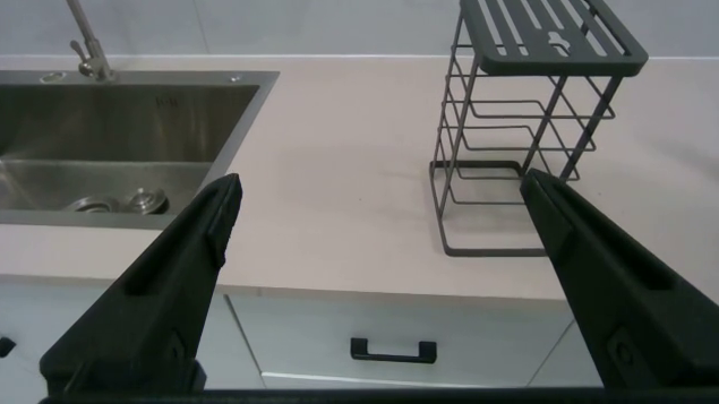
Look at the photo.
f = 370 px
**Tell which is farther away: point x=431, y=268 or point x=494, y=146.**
point x=494, y=146

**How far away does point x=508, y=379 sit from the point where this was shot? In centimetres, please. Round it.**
46

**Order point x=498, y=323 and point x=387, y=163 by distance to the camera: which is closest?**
point x=498, y=323

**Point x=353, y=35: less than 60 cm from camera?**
No

